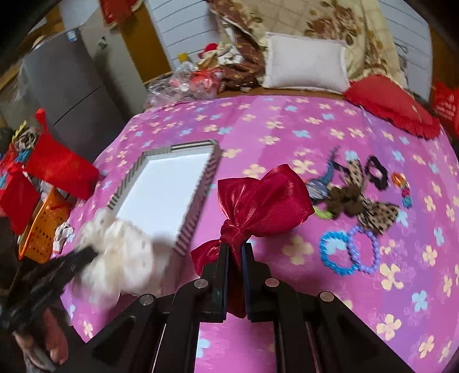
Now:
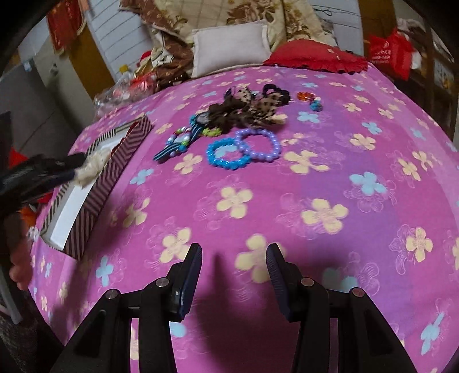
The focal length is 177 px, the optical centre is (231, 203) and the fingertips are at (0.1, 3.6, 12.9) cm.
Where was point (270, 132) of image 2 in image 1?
[375, 236]
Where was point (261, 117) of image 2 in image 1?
[372, 217]
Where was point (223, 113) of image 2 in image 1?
[341, 200]
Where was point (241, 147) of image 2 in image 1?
[351, 247]
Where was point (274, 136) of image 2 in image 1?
[377, 243]
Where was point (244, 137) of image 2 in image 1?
[353, 235]
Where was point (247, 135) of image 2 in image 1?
[356, 232]
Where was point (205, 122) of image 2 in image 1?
[317, 197]
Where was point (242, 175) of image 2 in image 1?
[347, 283]
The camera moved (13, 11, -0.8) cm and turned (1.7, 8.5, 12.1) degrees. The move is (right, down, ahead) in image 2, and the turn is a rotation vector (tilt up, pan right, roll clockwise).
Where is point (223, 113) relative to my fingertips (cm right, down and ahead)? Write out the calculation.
In image 1: (341, 200)
Lens distortion: too large to triangulate
Depth ≈ 24.1 cm
Right of the camera ≈ -1.2 cm
Down from the camera ≈ -13.5 cm
From the fingertips = (right, down, depth) − fingertips = (-1.2, -13.5, 24.1) − (0.1, 3.6, 12.9) = (-1.3, -17.1, 11.2) cm
Is that point where the fingertips would close? no
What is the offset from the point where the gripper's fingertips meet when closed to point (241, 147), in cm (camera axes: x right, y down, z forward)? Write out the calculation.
In image 1: (351, 247)
Lens distortion: too large to triangulate
Depth ≈ 20.6 cm
Right of the camera ≈ 1.3 cm
Down from the camera ≈ -6.8 cm
From the fingertips = (right, down, depth) − fingertips = (1.3, -6.8, 20.6) − (0.1, 3.6, 12.9) = (1.2, -10.4, 7.7) cm
Is that point where the fingertips would close? no
